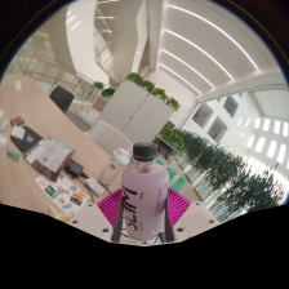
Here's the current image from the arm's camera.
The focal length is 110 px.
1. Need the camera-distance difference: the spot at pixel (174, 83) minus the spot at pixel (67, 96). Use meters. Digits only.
3.922
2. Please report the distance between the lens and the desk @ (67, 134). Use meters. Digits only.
0.677
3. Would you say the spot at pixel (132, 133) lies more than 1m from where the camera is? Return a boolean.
true
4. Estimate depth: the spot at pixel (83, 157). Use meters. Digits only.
0.611
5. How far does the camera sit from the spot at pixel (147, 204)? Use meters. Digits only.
0.100
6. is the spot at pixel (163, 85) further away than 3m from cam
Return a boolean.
true
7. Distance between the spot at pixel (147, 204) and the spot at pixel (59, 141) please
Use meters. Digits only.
0.650
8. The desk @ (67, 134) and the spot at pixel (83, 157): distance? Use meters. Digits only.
0.249
